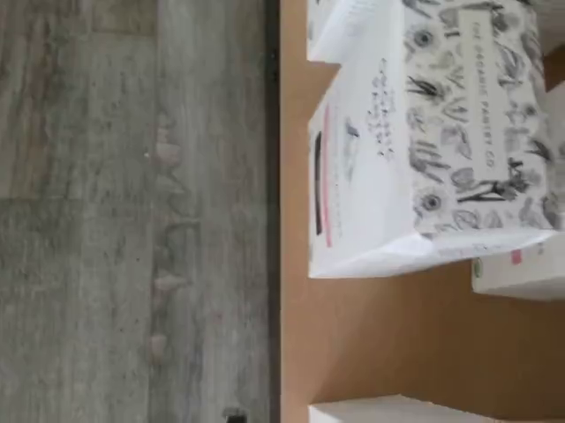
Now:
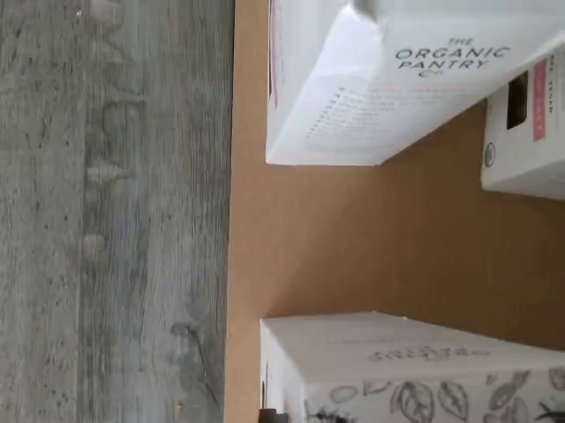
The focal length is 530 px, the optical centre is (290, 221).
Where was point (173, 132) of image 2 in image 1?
[222, 246]
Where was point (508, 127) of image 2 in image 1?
hidden
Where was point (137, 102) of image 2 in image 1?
[193, 223]
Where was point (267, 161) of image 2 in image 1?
[310, 276]
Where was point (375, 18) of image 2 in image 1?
[431, 239]
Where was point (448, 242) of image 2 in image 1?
[450, 337]
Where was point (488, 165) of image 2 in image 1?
[478, 275]
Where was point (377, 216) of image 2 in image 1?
[395, 317]
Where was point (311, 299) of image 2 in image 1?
[347, 386]
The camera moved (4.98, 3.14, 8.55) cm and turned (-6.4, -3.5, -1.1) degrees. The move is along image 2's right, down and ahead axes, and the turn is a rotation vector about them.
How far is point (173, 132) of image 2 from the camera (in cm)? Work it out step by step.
Same point in image 1: (222, 246)
Lens distortion: small
With the camera's turn undone = (222, 246) rotated by (6.4, 3.5, 1.1) degrees = (255, 186)
Disparity in x = 255 - 173 = 82 px
Pixels from centre = 255 - 290 = -35 px
Depth = (focal length * move right - pixels from centre * move ahead) / disparity = (530 * 4.98 - (-35) * 8.55) / 82 = (2639.4 - (-299.25)) / 82 = 2938.65 / 82 = 35.8 cm
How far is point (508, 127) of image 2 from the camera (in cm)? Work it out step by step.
Same point in image 1: hidden, so can't triangulate
Depth by eye: about 28.3 cm
